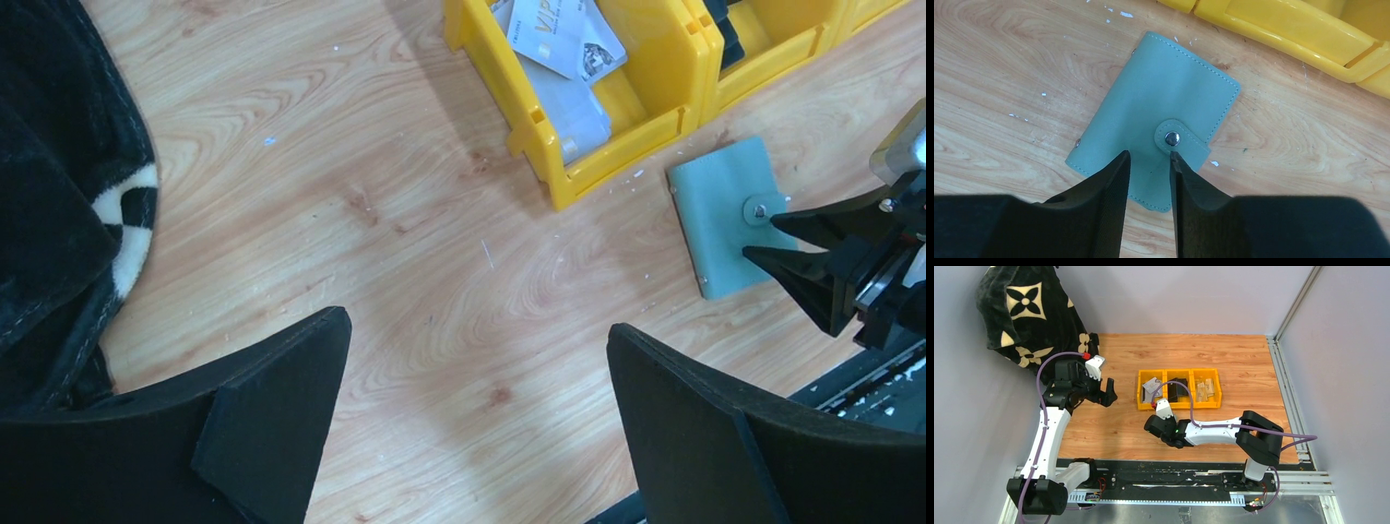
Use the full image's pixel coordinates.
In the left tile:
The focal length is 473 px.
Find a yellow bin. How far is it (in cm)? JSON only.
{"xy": [598, 157], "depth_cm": 31.0}
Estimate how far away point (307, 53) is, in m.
0.337
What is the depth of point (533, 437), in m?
0.347
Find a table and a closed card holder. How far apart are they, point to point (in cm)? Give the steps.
Table: at (360, 131), depth ≈ 33.9 cm
Closed card holder: at (720, 224), depth ≈ 34.7 cm
Gap across the image ≈ 27.3 cm
Depth gap = 34.7 − 33.9 = 0.8 cm
Total distance = √(gap across the image² + depth gap²) = √(27.3² + 0.8²) = 27.3 cm
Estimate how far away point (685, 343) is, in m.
0.360
